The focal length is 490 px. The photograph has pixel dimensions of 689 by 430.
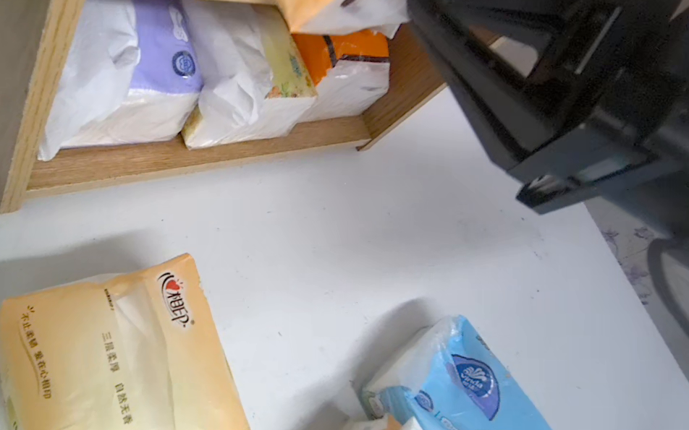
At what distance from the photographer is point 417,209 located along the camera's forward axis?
49.4 centimetres

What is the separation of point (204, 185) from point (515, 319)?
0.334 meters

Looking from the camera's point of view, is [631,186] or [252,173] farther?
[252,173]

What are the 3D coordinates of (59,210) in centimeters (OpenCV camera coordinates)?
(-17.1, -0.2, 26.3)

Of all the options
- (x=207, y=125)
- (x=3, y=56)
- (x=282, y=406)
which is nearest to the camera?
(x=3, y=56)

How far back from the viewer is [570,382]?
0.537m

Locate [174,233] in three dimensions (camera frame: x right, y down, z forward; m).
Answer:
(-0.115, 0.012, 0.309)

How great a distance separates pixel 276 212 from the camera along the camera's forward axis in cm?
37.4

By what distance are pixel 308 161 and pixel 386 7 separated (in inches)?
8.23

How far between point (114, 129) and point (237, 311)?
13.7 centimetres

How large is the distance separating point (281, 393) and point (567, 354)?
345mm

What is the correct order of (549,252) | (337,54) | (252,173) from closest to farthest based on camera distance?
(337,54) < (252,173) < (549,252)

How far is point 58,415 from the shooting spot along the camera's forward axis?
0.186 metres

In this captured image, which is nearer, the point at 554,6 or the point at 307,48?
the point at 554,6

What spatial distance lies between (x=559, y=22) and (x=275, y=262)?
22.4 cm

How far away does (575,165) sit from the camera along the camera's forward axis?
0.189 m

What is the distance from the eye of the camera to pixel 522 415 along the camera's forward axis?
0.385 m

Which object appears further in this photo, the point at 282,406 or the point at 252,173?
the point at 252,173

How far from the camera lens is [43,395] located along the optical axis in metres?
0.186

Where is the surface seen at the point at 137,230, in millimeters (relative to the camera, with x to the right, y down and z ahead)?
(-133, 10, 292)

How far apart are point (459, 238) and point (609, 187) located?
13.06 inches

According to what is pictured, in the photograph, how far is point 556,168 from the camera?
0.636 ft

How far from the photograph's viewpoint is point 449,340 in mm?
386
